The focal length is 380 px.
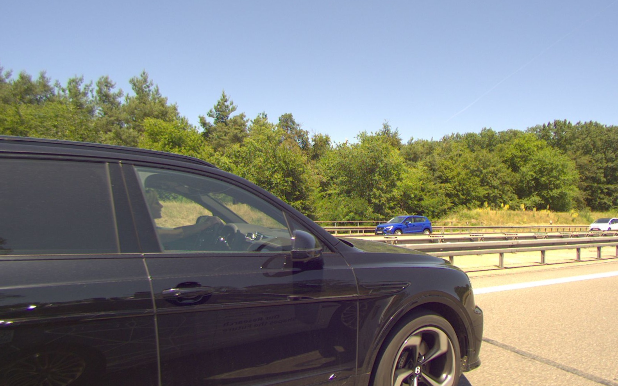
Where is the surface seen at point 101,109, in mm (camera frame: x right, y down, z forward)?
(-23403, -9032, 44306)

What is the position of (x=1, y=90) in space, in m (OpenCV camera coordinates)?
(-30.15, -9.64, 38.77)

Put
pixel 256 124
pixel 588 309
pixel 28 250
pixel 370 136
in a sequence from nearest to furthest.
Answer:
pixel 28 250
pixel 588 309
pixel 256 124
pixel 370 136

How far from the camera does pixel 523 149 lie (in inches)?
2853

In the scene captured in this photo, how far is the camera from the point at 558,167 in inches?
2672

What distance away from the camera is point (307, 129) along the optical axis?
7498cm

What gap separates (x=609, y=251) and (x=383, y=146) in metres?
42.2

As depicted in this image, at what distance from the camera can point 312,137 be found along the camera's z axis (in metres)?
77.3

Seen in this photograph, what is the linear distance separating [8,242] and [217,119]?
48716mm

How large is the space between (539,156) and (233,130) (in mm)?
54189

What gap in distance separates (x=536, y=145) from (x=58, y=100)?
78.9 meters

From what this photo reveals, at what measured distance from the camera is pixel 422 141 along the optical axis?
66856 mm

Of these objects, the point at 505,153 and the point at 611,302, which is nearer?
the point at 611,302

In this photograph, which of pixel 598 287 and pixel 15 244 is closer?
pixel 15 244

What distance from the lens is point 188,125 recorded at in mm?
42775

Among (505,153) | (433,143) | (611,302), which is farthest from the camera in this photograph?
(505,153)

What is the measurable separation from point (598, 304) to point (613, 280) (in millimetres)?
2735

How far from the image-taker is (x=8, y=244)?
8.28 ft

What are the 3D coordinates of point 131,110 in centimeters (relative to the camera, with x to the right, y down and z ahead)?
(-2026, -905, 4479)

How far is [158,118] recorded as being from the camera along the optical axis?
3998 centimetres

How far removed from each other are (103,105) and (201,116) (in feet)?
36.6

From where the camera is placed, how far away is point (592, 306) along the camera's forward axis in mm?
5800

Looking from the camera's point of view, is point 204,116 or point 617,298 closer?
point 617,298
